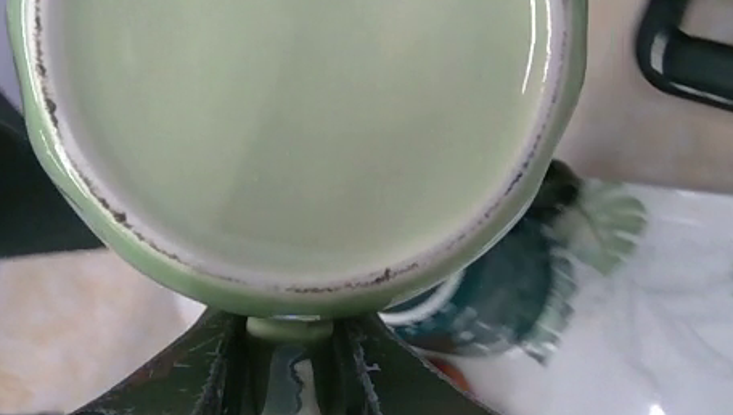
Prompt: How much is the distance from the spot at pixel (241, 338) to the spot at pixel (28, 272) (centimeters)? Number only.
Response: 59.5

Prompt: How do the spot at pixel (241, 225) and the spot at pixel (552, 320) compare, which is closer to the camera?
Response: spot at pixel (241, 225)

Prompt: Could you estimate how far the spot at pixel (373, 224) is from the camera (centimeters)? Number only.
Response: 9.5

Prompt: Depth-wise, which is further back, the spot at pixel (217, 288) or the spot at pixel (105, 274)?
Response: spot at pixel (105, 274)

